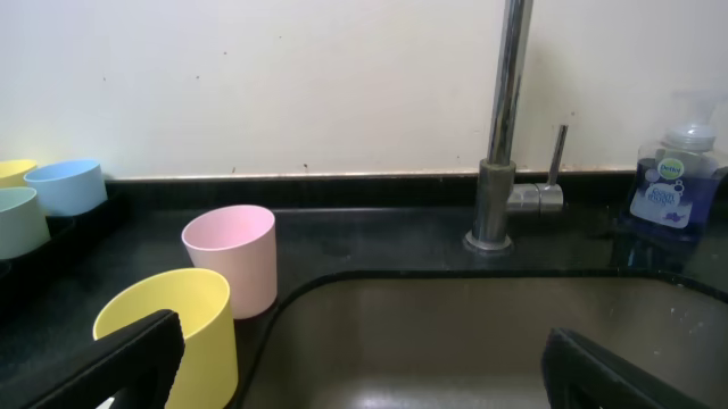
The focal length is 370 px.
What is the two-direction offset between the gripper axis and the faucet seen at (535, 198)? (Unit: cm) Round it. The alignment correction needed for the faucet seen at (535, 198) in the gripper's own frame is 17 cm right and 9 cm down.
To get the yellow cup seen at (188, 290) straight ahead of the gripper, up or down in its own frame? Shift down.
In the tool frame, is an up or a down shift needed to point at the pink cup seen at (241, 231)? For pointing at the pink cup seen at (241, 231), the required vertical shift in gripper coordinates is down.
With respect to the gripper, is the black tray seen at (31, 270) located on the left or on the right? I'm going with left.
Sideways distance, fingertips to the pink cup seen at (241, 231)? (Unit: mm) 114 mm left, more or less.
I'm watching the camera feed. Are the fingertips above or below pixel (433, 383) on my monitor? The fingertips appear above pixel (433, 383) in the image.
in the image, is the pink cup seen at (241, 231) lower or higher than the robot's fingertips In the image, the pink cup seen at (241, 231) appears higher than the robot's fingertips.
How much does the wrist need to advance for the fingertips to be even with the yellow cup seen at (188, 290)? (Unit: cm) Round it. Roughly 13 cm ahead of the tips.
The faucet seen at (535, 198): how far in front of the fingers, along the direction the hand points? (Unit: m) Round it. 0.27 m more.
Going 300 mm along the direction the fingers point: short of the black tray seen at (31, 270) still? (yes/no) no
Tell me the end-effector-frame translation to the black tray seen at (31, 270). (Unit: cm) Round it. It's 33 cm left, 15 cm down and 21 cm forward in the gripper's frame.
